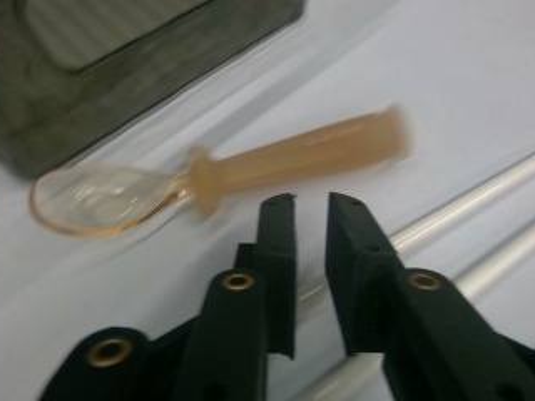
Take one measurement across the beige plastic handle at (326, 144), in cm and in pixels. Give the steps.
Actual span ~ 7.9 cm
Edges: (191, 185), (402, 122)
Span in the image = sqrt((402 - 191)**2 + (185 - 122)**2) = 220 px
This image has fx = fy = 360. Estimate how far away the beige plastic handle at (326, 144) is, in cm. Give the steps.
Distance from the camera = focal length * actual span / span in the image = 360 * 7.9 / 220 = 12.9 cm
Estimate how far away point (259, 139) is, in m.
0.147
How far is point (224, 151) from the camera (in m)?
0.144
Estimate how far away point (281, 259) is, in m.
0.074
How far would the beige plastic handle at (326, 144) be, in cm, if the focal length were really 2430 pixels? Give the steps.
Distance from the camera = focal length * actual span / span in the image = 2430 * 7.9 / 220 = 87.3 cm
